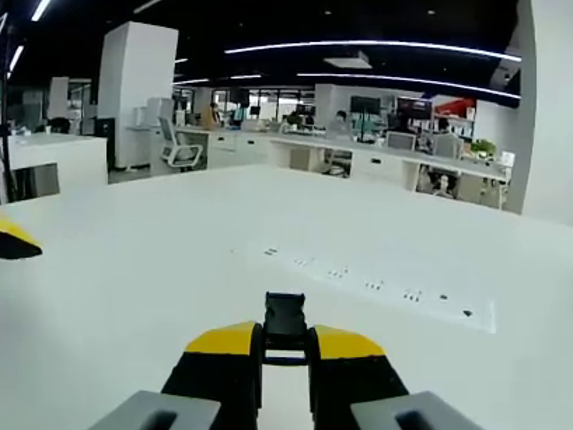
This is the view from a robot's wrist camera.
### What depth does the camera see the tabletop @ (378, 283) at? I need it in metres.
approx. 0.29 m

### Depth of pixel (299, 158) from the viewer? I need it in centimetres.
approx. 309 cm

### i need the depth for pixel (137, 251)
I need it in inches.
approx. 13 in

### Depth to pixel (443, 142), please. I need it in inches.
approx. 137 in

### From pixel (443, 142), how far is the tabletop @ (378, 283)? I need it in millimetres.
approx. 3895 mm

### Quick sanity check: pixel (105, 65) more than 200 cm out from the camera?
yes

